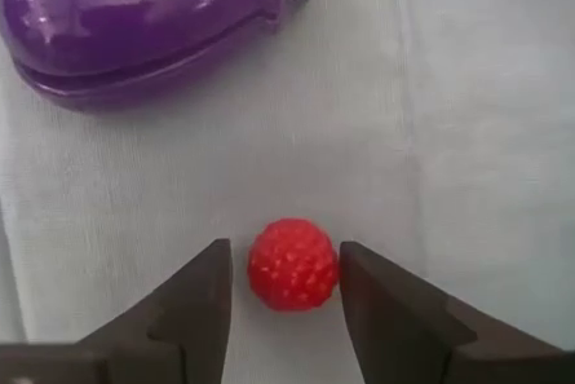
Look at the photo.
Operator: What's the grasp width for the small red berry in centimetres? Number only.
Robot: 2.3
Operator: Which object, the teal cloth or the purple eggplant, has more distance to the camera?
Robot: teal cloth
